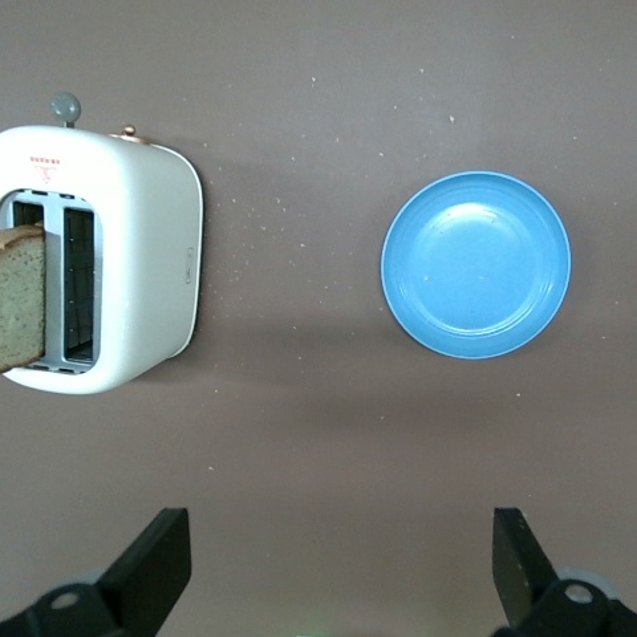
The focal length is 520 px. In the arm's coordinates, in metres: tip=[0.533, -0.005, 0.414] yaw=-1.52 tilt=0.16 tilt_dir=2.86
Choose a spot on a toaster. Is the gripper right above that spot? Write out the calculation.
Toaster: at (116, 199)
Where the gripper would land: (385, 294)
Offset right in the image ≈ -0.209 m
Offset up in the image ≈ 0.103 m
Image right, in the arm's axes = (cos(yaw), sin(yaw)) = (cos(-1.52), sin(-1.52)) = (0.051, -0.999)
Image up, in the arm's axes = (-sin(yaw), cos(yaw)) = (0.999, 0.051)
Move = offset right × image right + offset up × image up = -0.209 × (0.051, -0.999) + 0.103 × (0.999, 0.051) = (0.092, 0.214) m
Target = tip + move = (0.533, -0.005) + (0.092, 0.214) = (0.625, 0.209) m
Distance to move = √(0.092² + 0.214²) = 0.233 m
Lined up (within 0.02 m)? 0.233 ≥ 0.02, so no
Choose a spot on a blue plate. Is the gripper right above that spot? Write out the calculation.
Blue plate: at (475, 262)
Where the gripper would land: (385, 294)
Offset right in the image ≈ 0.098 m
Offset up in the image ≈ 0.031 m
Image right, in the arm's axes = (cos(yaw), sin(yaw)) = (cos(-1.52), sin(-1.52)) = (0.051, -0.999)
Image up, in the arm's axes = (-sin(yaw), cos(yaw)) = (0.999, 0.051)
Move = offset right × image right + offset up × image up = 0.098 × (0.051, -0.999) + 0.031 × (0.999, 0.051) = (0.036, -0.096) m
Target = tip + move = (0.533, -0.005) + (0.036, -0.096) = (0.569, -0.101) m
Distance to move = √(0.036² + (-0.096)²) = 0.103 m
Lined up (within 0.02 m)? 0.103 ≥ 0.02, so no
